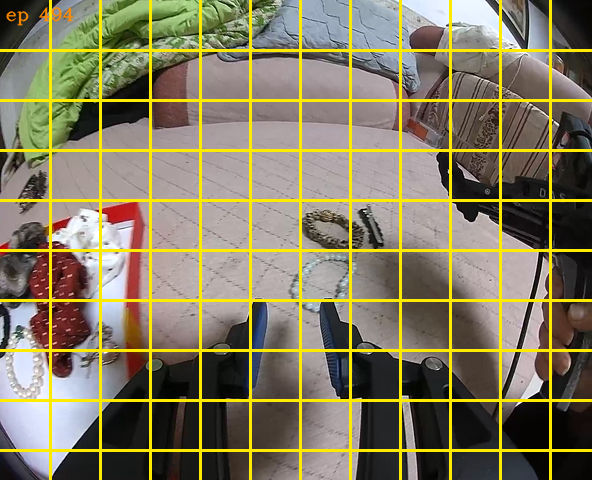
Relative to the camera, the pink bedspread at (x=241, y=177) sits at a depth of 28.7 centimetres.
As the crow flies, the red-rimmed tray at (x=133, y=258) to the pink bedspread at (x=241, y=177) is 18.1 centimetres.
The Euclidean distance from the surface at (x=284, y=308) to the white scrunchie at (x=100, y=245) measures 16.8 centimetres.
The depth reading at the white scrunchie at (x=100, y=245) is 14.1 centimetres.
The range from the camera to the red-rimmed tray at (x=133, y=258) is 15.0 centimetres.
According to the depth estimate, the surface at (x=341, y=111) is 55.6 centimetres from the camera.
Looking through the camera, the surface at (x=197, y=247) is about 19.6 centimetres away.
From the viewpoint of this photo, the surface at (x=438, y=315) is 17.5 centimetres away.
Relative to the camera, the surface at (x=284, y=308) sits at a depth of 16.8 centimetres.
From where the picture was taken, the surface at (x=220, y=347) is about 8.0 centimetres away.
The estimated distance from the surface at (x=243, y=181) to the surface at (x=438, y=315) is 27.2 centimetres.
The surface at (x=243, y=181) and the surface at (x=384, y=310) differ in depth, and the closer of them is the surface at (x=384, y=310).
